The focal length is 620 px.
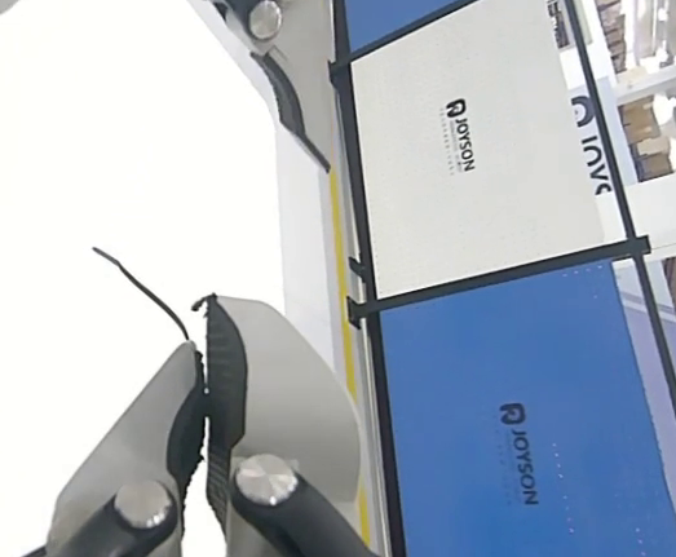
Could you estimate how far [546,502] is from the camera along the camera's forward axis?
2126mm

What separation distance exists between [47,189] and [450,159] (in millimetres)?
2580

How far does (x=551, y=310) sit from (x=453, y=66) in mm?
1240

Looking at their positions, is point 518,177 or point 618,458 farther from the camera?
point 518,177

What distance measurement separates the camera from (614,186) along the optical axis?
8.242 ft

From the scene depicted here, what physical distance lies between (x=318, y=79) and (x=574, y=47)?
9.495 feet

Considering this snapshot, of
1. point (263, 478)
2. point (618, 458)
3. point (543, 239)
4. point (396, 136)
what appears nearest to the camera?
point (263, 478)

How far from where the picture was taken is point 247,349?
0.337 ft

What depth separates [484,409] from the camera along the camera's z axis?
2354 millimetres

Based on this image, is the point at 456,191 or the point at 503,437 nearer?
the point at 503,437

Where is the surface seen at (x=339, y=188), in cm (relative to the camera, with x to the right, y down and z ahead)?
(-1.1, -40.5, 291.5)

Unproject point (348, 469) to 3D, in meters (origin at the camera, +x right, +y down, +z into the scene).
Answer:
(0.002, 0.032, 0.094)

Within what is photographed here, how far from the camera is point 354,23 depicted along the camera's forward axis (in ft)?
10.733

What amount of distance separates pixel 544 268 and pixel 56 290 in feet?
7.729

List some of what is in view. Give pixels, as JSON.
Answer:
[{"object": "thin black zip tie", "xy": [142, 296]}]

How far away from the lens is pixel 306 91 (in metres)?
0.166

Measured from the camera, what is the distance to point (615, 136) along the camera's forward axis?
2699mm

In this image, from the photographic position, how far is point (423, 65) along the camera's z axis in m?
3.026
